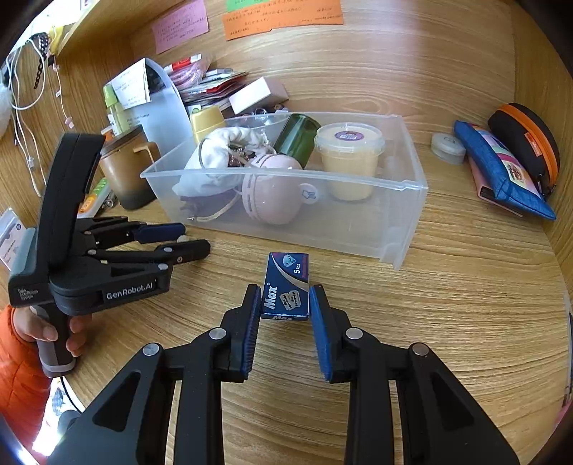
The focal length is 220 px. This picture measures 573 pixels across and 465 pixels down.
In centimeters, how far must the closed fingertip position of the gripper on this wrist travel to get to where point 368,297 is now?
6.3

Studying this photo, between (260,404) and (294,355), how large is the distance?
39 millimetres

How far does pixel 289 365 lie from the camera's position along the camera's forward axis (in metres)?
0.12

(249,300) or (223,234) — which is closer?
(249,300)

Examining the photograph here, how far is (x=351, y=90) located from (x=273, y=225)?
11.28 inches

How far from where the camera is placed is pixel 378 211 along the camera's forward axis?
131 mm

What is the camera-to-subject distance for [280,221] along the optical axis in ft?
0.58

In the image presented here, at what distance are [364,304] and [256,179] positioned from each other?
0.382 feet

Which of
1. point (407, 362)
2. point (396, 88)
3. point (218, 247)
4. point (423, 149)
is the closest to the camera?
point (407, 362)

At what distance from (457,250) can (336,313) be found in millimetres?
153

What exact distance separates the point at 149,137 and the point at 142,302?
0.32m

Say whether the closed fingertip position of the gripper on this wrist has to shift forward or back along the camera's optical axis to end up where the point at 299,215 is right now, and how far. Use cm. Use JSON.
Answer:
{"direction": "forward", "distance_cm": 3.4}

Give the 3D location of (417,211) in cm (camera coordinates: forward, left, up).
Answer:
(11.7, -8.2, 1.6)

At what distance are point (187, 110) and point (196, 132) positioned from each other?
0.10m

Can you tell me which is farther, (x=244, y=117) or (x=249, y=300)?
(x=244, y=117)

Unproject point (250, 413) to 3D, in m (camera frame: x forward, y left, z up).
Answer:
(0.101, 0.020, -0.106)

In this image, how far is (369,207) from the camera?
132 mm

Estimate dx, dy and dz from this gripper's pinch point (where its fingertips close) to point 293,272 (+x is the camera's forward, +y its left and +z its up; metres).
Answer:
(0.004, -0.005, 0.015)

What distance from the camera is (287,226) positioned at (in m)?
0.18

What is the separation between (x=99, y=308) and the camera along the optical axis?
92 millimetres

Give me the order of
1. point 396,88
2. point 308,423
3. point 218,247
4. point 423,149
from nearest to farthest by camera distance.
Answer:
point 308,423, point 218,247, point 396,88, point 423,149

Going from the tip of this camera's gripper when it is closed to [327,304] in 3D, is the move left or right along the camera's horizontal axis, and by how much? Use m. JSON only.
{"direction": "right", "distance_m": 0.020}

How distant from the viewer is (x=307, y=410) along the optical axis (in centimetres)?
9.9

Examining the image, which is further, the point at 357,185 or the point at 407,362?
the point at 357,185

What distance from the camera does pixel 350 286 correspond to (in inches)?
6.16

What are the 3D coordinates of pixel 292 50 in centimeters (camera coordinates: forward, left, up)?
(26.9, -1.6, 31.3)

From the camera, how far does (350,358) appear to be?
0.07 meters
